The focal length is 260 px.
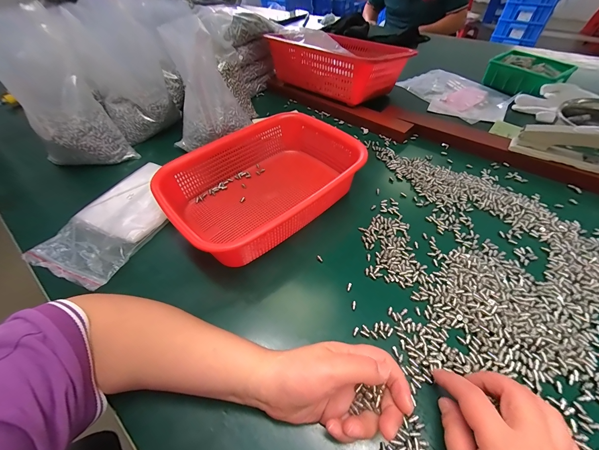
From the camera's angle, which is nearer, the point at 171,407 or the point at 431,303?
the point at 171,407

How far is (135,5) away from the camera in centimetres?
51.9

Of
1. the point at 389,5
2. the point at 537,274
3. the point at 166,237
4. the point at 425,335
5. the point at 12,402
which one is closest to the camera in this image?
the point at 12,402

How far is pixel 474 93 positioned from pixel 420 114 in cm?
16.4

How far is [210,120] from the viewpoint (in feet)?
1.46

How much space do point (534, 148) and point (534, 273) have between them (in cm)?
22.9

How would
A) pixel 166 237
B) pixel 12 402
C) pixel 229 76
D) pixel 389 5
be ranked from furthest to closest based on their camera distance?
pixel 389 5 > pixel 229 76 > pixel 166 237 > pixel 12 402

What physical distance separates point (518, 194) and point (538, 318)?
0.20m

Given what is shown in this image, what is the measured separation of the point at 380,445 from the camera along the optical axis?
229 mm

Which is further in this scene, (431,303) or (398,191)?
(398,191)

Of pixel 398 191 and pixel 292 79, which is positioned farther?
pixel 292 79

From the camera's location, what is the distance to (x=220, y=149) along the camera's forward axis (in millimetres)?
430

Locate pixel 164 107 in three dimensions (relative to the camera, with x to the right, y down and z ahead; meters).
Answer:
(-0.279, -0.242, 0.540)

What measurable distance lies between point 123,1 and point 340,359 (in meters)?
0.73

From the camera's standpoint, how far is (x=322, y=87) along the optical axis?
569 millimetres

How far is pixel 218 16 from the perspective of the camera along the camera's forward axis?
0.47m

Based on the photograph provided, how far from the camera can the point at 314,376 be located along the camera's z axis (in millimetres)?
203

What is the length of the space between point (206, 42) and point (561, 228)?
57.6 cm

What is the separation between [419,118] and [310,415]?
0.55 meters

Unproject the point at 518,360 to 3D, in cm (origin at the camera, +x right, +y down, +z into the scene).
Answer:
(21.9, 13.6, 26.3)

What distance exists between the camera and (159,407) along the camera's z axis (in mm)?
255

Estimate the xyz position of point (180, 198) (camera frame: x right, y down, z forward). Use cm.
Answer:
(-18.7, -4.2, 41.3)

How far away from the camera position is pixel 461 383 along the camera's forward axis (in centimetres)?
21.8
